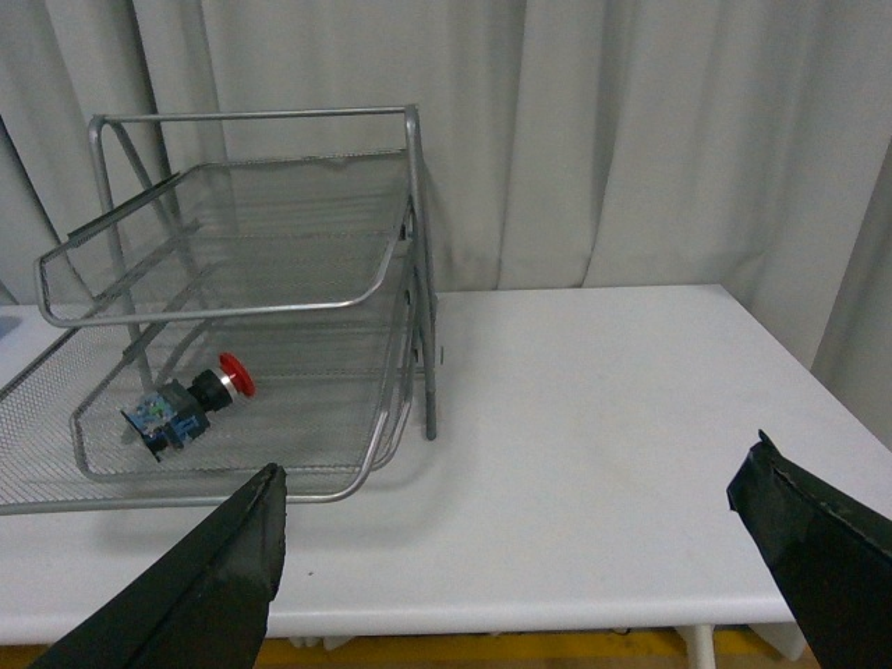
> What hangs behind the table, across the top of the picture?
A pale grey-white curtain
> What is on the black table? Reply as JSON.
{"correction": "The table is white, not black.", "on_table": ["tiered metal mesh rack"]}
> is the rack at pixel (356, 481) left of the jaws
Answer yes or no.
Yes
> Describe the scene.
A silver metal rack with tiered mesh trays stands on the left of a white table, holding a push-button switch with a red top and a black and blue body. The rest of the table is mostly bare, with pale curtains behind it. Two dark gripper fingers reach in from the bottom corners.
